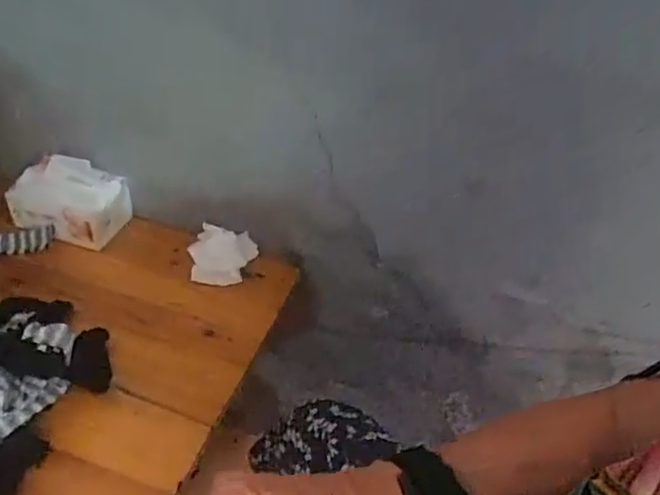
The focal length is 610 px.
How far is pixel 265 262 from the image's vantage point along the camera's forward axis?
802 mm

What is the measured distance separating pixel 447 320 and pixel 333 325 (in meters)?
0.167

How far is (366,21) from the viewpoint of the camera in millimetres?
488

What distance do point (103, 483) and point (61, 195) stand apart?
1.189 ft

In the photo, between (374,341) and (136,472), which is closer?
(136,472)

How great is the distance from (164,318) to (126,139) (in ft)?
0.704

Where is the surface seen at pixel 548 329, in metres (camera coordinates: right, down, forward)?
(0.268, 0.101, 0.749)

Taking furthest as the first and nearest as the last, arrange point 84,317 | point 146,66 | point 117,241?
point 117,241, point 84,317, point 146,66

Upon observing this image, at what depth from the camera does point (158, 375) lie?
0.670 m

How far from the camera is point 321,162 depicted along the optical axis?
2.275 ft

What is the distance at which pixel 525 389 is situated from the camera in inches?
32.13

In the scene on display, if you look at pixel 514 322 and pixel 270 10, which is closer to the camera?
pixel 270 10

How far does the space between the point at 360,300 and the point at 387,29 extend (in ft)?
1.316

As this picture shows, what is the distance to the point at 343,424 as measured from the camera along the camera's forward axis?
0.627 m

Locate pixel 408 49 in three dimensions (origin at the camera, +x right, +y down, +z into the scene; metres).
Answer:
(0.070, -0.177, 0.546)

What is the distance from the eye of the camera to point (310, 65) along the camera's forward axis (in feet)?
1.760

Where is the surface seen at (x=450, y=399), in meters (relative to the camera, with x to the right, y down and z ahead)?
(0.173, 0.218, 0.878)

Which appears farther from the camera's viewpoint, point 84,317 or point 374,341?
point 374,341

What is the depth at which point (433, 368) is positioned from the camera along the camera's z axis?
86.0 centimetres

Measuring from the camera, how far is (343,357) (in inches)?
35.45

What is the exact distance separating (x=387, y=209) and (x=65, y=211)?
16.01 inches

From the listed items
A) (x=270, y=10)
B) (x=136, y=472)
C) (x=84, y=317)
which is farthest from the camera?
(x=84, y=317)

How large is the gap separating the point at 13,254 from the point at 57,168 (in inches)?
4.93
